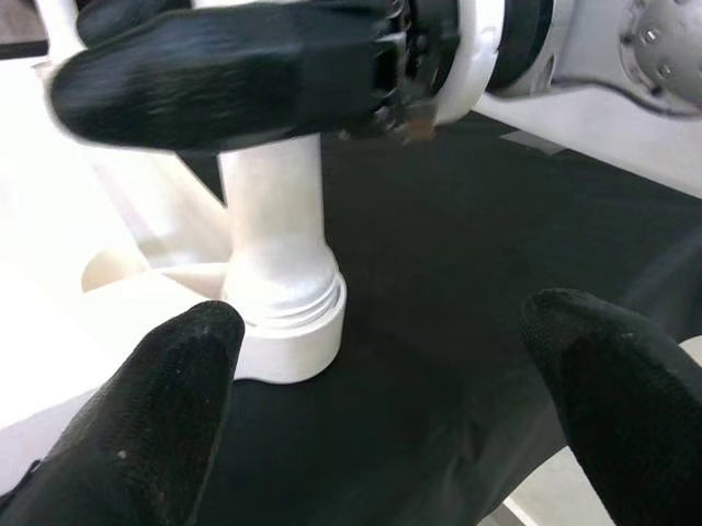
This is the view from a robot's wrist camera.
Prompt: Quick one: depth of point (x=338, y=503)?
Response: 17.9cm

Prompt: Quick one: depth of point (x=217, y=378)?
Response: 8.4cm

Prompt: Quick one: depth of point (x=291, y=365)?
Response: 20.9cm

Prompt: Quick one: depth of point (x=642, y=78)?
Response: 14.6cm

Prompt: Quick one: depth of point (x=352, y=499)?
Response: 18.2cm

Prompt: Quick one: depth of point (x=654, y=436)?
Response: 6.5cm

Prompt: How much distance lies between point (x=291, y=365) and point (x=654, y=436), point to point?
Response: 16.2cm

Prompt: Find the distance between point (x=253, y=308) and the camera.
Response: 19.0cm

